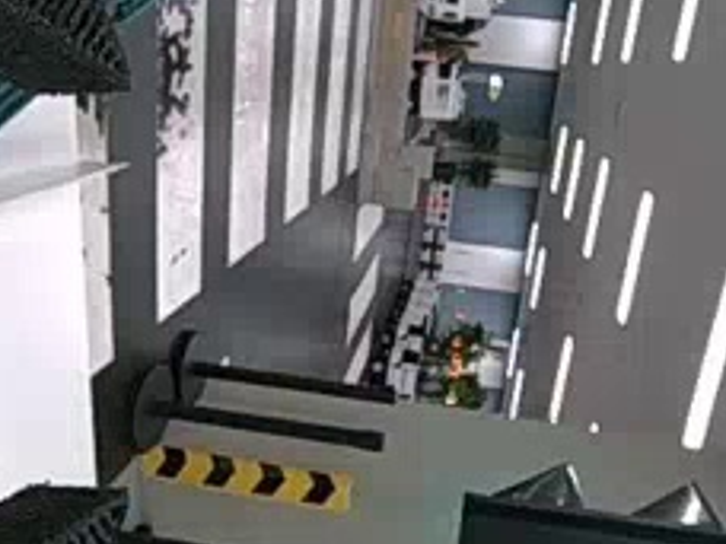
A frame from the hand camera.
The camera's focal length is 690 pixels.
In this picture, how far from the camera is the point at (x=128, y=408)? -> 244.0 cm
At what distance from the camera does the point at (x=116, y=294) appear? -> 224.2 cm
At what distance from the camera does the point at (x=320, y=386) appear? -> 284.9 cm
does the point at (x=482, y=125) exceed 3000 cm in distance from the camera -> nope
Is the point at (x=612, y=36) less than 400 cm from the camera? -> nope
